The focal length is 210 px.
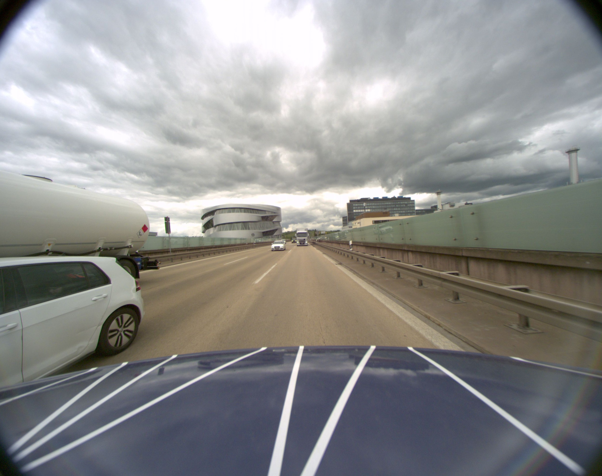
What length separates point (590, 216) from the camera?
115 inches

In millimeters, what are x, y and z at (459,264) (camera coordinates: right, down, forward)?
(4093, 630, 5487)

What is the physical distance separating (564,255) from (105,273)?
22.9 feet

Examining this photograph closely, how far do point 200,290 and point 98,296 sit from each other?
469 centimetres

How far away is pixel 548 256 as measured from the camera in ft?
11.5

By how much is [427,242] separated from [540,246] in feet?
11.1

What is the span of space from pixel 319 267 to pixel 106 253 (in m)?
9.02

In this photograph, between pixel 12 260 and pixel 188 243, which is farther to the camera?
pixel 188 243

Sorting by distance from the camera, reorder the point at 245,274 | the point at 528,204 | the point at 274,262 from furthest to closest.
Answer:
1. the point at 274,262
2. the point at 245,274
3. the point at 528,204

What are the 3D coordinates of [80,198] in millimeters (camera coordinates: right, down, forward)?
(-6496, -1215, 6186)

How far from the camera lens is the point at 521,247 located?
3918 mm

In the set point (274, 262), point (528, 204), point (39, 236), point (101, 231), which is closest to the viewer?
point (528, 204)

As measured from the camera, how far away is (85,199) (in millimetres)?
6300

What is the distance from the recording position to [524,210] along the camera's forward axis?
12.4ft

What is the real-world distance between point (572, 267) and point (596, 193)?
1.05 m

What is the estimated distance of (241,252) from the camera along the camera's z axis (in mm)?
28139

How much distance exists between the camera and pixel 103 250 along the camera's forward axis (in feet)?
21.9

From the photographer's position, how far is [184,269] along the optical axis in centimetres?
1283

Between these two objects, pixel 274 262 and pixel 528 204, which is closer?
pixel 528 204

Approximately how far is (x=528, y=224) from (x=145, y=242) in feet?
36.6

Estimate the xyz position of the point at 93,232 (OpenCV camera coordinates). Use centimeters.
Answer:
(-611, -24, 618)

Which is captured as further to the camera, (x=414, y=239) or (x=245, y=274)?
(x=245, y=274)

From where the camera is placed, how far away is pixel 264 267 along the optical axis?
12643 millimetres
